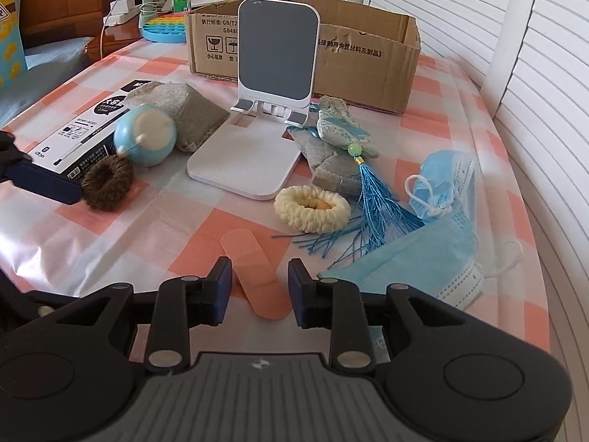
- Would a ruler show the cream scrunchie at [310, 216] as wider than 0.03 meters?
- Yes.
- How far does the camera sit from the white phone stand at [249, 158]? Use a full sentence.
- The range from the camera to the white phone stand at [249, 158] is 23.9 centimeters.
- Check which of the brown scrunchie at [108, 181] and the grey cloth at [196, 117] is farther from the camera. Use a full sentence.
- Of the brown scrunchie at [108, 181] and the grey cloth at [196, 117], the more remote from the camera is the grey cloth.
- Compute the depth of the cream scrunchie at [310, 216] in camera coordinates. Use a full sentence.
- The cream scrunchie at [310, 216] lies at roughly 18.3 centimeters from the camera.
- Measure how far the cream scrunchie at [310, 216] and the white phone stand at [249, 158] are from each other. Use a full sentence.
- The distance of the cream scrunchie at [310, 216] from the white phone stand at [249, 158] is about 7.8 centimeters.
